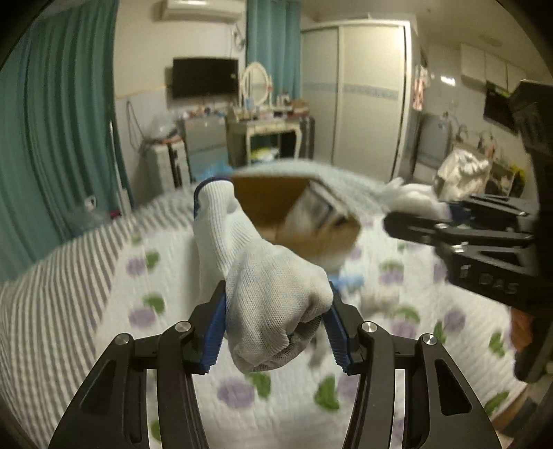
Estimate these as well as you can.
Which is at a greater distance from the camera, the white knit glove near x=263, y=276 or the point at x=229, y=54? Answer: The point at x=229, y=54.
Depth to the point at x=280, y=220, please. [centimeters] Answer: 47.0 centimeters.
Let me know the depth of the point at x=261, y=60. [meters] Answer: 1.874 meters.
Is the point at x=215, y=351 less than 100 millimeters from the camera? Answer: Yes.
